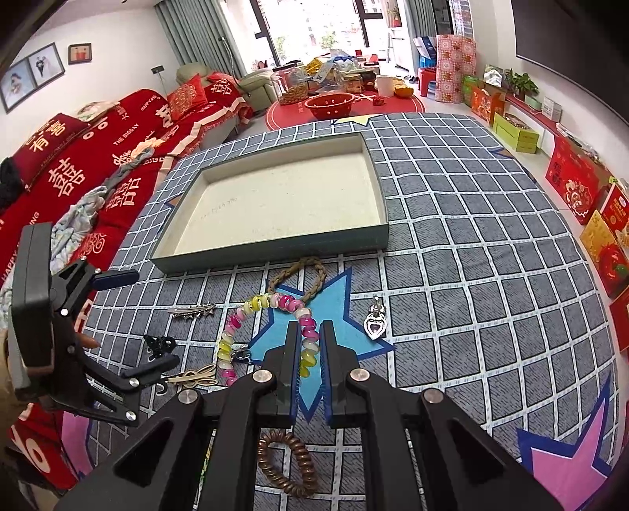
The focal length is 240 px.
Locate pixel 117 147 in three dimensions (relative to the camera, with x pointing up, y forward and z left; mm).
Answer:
(858, 1158, 1357)

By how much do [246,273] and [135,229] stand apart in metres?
0.33

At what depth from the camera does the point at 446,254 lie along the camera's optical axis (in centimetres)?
21.0

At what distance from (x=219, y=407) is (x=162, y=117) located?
7.798ft

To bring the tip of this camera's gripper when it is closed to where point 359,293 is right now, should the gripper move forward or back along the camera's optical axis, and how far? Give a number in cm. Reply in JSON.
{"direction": "forward", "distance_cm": 8.3}

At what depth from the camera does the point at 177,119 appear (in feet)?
5.33

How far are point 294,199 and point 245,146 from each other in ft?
0.93

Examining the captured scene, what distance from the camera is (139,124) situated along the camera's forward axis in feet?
4.37

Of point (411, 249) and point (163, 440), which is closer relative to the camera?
point (163, 440)

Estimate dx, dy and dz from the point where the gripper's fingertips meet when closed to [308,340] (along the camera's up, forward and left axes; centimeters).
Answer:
(-0.3, -0.2, 0.1)

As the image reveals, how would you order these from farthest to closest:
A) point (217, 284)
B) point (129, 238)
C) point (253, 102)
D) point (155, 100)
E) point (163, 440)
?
1. point (253, 102)
2. point (155, 100)
3. point (129, 238)
4. point (217, 284)
5. point (163, 440)

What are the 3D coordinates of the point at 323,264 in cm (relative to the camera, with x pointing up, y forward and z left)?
(0.4, 24.0, -1.5)

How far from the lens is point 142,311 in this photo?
0.27 meters

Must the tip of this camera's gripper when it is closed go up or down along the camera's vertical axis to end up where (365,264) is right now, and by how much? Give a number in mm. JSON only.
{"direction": "up", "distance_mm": 40}

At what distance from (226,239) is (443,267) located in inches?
9.88

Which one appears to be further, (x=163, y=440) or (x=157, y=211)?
(x=157, y=211)

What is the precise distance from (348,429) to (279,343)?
3.71 inches

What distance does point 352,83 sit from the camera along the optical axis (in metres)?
0.87

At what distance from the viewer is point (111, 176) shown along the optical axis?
3.395ft

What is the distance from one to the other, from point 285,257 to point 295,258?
0.01m

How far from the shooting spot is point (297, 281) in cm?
23.6

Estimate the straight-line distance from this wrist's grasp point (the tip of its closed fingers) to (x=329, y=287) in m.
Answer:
0.10

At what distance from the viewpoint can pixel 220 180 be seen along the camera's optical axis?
1.306 ft

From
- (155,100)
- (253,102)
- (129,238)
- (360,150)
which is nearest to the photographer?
(360,150)

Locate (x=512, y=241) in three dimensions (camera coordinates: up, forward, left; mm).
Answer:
(30, 196, -226)

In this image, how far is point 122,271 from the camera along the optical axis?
0.669ft

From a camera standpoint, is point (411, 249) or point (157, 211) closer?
point (411, 249)
